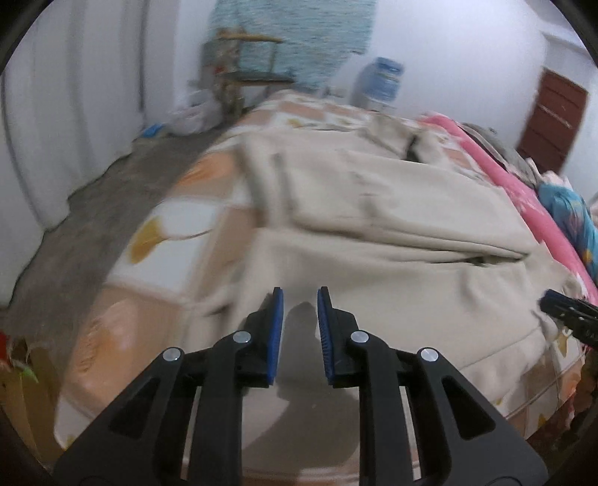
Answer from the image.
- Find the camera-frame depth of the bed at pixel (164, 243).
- 15.8 centimeters
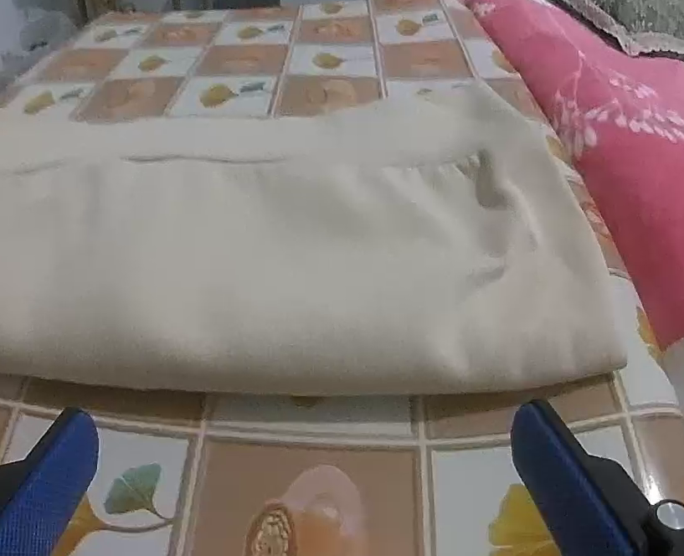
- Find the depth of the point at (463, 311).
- 23.3 centimeters
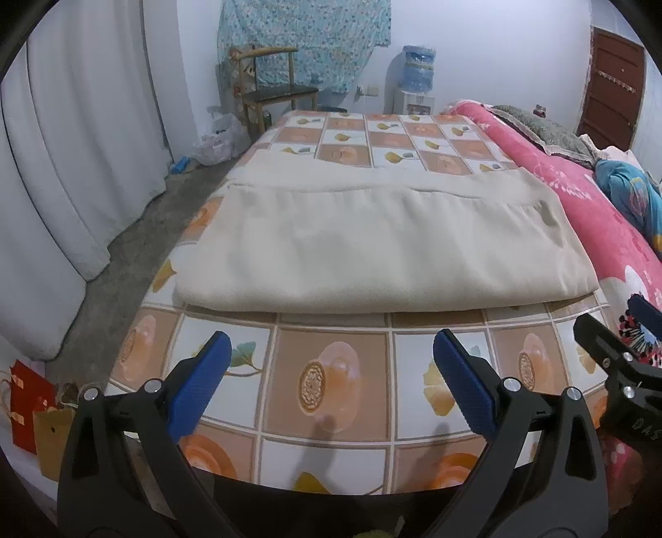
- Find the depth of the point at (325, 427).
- 16.0 centimeters
